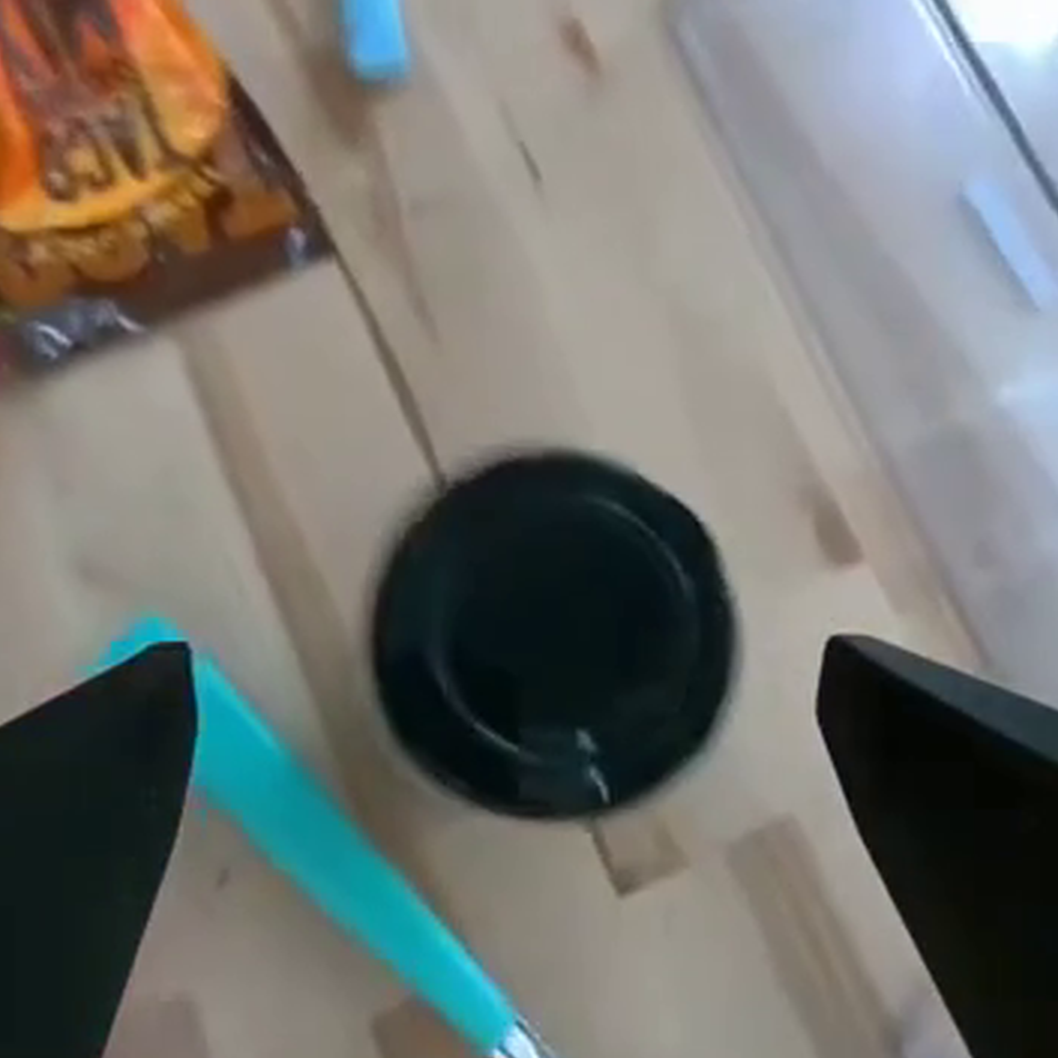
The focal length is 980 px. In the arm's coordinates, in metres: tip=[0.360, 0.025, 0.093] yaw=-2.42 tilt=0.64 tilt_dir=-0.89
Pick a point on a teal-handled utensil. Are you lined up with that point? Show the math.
Teal-handled utensil: pixel (298, 840)
Spot straight below the gripper: (531, 699)
Gap right in the image ≈ -0.037 m
Gap up in the image ≈ -0.018 m
Image right, in the arm's axes = (cos(yaw), sin(yaw)) = (cos(-2.42), sin(-2.42)) = (-0.751, -0.661)
Image up, in the arm's axes = (-sin(yaw), cos(yaw)) = (0.661, -0.751)
Move = gap right × image right + gap up × image up = -0.037 × (-0.751, -0.661) + (-0.018) × (0.661, -0.751) = (0.016, 0.038) m
Goal = tip + move = (0.360, 0.025) + (0.016, 0.038) = (0.376, 0.063) m
Length of the move = √(0.016² + 0.038²) = 0.041 m
Lined up (within 0.02 m)? 0.041 ≥ 0.02, so no
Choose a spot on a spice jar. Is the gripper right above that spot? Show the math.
Spice jar: pixel (555, 630)
Spot straight below the gripper: (531, 699)
Gap right in the image ≈ 0.003 m
Gap up in the image ≈ 0.008 m
Image right, in the arm's axes = (cos(yaw), sin(yaw)) = (cos(-2.42), sin(-2.42)) = (-0.751, -0.661)
Image up, in the arm's axes = (-sin(yaw), cos(yaw)) = (0.661, -0.751)
Move = gap right × image right + gap up × image up = 0.003 × (-0.751, -0.661) + 0.008 × (0.661, -0.751) = (0.003, -0.008) m
Goal = tip + move = (0.360, 0.025) + (0.003, -0.008) = (0.363, 0.017) m
Length of the move = √(0.003² + (-0.008)²) = 0.009 m
Lined up (within 0.02 m)? 0.009 < 0.02, so yes
